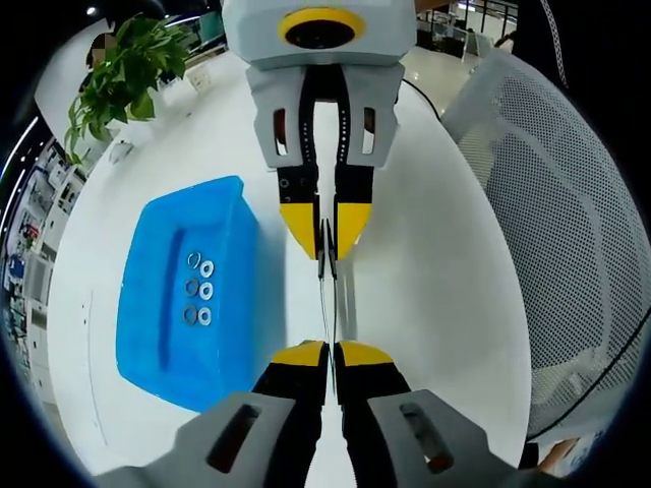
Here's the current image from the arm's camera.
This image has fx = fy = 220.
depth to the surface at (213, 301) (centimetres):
15.8
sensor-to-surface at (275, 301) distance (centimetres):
15.8
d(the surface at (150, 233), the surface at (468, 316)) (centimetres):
29.4
